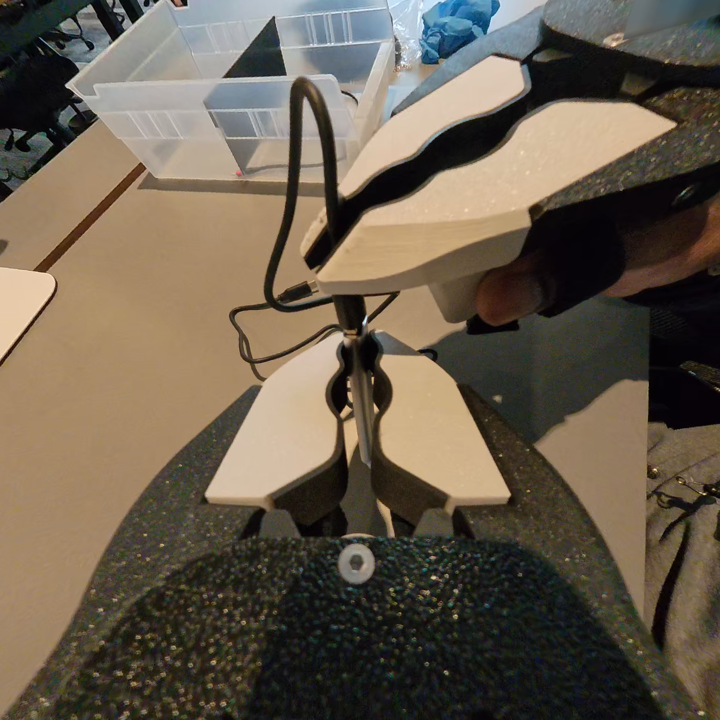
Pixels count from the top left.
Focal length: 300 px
**What distance separates the thin silver hub at 362,405 from the camera in inches? Number only.**
5.0

**What depth would a depth sensor at the camera report for the small connector at 300,290 in inches? Number only.**
10.8

**How far back from the lens is the grey table at 136,350 in inches? Number only.**
11.0

**depth from camera for the point at 28,80
Answer in inches. Number only.**
54.4

**how far is it the thin silver hub at 362,405 to the grey table at 136,350
Answer in inches. Number only.**
10.1

